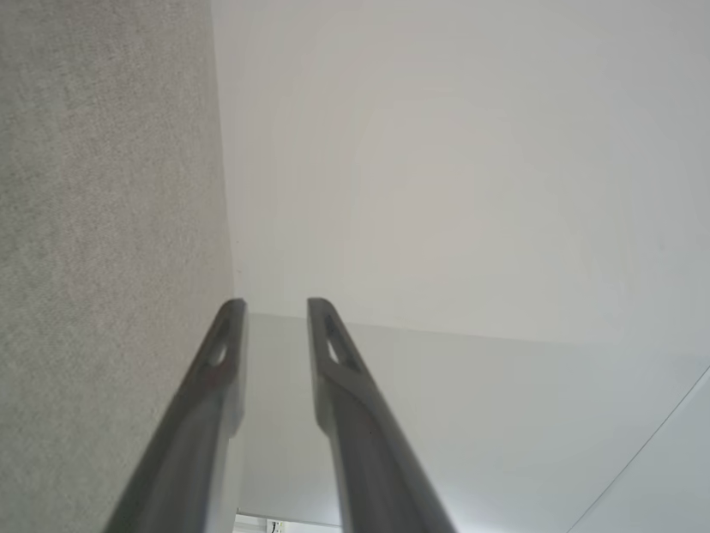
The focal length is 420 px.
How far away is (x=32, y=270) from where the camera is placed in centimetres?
14.2

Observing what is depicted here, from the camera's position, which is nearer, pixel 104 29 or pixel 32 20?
pixel 32 20

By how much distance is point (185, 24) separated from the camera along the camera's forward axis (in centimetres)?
28.1

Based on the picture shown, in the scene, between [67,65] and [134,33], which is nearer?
[67,65]

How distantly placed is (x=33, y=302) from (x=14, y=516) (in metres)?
0.082

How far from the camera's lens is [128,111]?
0.206 metres

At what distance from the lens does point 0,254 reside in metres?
0.124

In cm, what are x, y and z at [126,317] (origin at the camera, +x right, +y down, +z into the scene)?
(-12.9, 3.0, 22.3)

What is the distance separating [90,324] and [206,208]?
19.4 cm

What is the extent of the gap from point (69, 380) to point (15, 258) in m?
0.069

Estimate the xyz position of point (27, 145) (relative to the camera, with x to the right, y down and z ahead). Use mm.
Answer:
(-119, -44, 133)

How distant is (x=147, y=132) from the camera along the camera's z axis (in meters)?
0.232

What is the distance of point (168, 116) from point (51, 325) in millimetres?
166

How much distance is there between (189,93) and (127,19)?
0.107 meters

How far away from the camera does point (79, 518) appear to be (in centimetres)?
18.5

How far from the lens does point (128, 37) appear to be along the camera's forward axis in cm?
20.0

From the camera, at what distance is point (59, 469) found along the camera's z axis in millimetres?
168

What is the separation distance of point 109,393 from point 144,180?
0.403 feet

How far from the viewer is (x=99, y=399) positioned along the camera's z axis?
19.9cm

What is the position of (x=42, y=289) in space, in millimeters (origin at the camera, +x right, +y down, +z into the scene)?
(-124, 10, 150)
